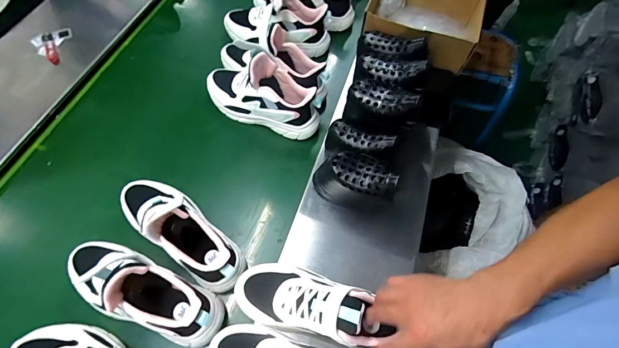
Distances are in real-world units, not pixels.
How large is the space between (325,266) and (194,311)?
0.228m

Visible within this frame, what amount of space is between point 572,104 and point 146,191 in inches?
64.92

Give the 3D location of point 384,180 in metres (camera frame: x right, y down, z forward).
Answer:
(0.117, 0.010, 0.516)

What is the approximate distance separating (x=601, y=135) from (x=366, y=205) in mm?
1281

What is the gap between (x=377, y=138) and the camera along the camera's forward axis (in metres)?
0.590

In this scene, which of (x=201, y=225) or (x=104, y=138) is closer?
(x=201, y=225)

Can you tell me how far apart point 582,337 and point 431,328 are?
130 mm

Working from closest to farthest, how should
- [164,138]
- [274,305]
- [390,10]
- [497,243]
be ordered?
[274,305]
[164,138]
[390,10]
[497,243]

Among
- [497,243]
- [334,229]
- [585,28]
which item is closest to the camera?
[334,229]

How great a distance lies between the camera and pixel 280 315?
0.480 meters

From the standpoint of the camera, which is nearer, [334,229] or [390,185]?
[390,185]

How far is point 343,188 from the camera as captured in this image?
55.0cm

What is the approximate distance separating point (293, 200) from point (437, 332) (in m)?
0.376

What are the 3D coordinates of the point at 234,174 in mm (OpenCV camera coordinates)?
(-158, 1, 699)

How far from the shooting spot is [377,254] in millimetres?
609

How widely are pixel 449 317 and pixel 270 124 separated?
1.681 ft

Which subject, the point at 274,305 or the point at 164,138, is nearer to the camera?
the point at 274,305

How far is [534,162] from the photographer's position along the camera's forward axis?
5.064 feet

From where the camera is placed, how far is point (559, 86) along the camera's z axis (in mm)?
1541

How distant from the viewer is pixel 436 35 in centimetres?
73.8

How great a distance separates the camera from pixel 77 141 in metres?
0.711

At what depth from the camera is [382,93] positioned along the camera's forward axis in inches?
23.80

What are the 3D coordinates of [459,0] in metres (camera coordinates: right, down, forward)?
(0.402, -0.463, 0.885)
